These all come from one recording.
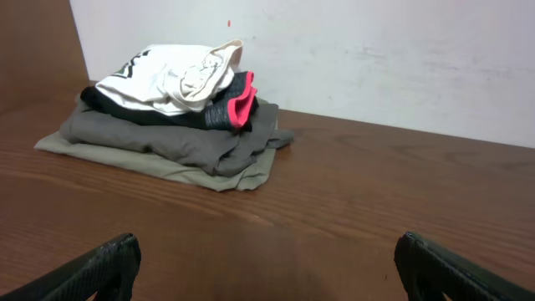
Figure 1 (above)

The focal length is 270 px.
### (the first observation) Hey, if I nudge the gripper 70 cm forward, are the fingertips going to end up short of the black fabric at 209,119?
no

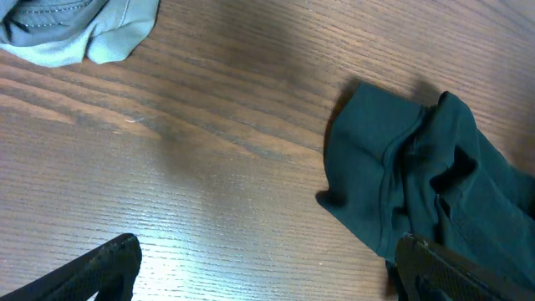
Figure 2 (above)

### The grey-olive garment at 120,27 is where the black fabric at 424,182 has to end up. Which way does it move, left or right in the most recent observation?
left

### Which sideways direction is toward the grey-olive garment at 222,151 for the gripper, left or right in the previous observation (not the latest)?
left

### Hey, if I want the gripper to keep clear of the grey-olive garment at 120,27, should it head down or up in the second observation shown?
down

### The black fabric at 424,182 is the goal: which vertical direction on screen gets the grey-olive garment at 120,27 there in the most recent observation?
down

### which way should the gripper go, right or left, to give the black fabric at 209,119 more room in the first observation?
right

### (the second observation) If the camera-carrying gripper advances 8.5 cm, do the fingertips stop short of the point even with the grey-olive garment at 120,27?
yes

